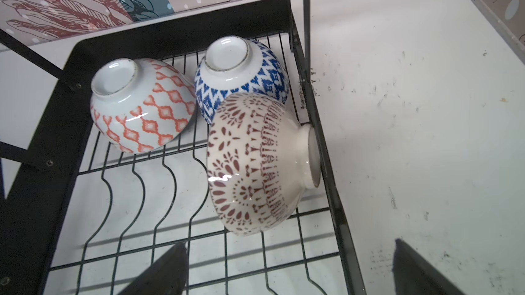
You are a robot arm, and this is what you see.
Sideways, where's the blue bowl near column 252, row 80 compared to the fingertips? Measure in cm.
4.1 left

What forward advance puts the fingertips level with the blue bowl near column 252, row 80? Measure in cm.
15.0

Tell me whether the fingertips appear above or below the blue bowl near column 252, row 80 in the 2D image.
Below.

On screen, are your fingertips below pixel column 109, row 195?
Yes.

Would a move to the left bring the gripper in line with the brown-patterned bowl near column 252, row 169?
Yes.

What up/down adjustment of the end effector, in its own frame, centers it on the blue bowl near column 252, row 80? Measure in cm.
3.9 up

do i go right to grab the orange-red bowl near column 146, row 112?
No.

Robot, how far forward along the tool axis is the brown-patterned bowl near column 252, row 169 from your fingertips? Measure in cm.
4.6

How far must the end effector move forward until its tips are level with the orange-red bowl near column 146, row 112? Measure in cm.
14.0

